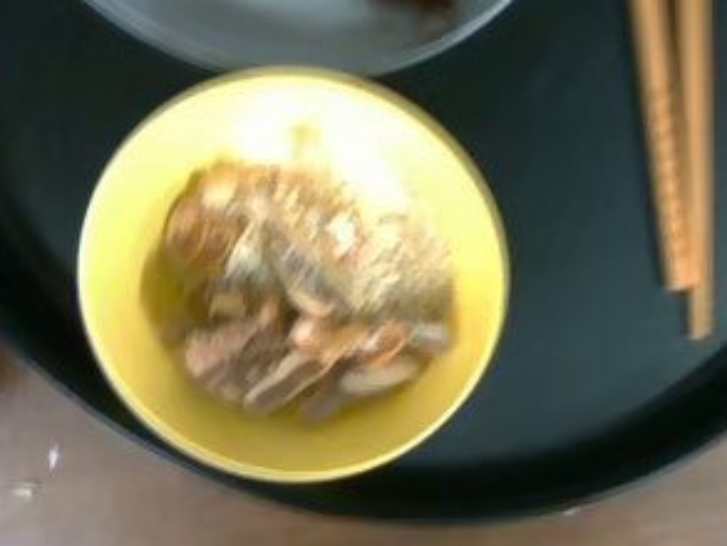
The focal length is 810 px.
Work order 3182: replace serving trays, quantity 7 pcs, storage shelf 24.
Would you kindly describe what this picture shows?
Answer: A blurry view from above shows a yellow bowl of mixed food on a dark round tray, with a pair of chopsticks to the right and part of a pale dish at the top.
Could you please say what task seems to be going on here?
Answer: Serving or handling a meal
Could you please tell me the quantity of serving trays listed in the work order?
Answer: 7 pcs
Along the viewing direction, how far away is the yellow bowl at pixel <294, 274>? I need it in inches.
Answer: 10.7
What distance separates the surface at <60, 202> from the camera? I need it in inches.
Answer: 11.5
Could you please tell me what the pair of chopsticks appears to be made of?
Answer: Wood or bamboo
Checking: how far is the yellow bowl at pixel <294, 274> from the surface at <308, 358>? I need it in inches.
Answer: 1.1
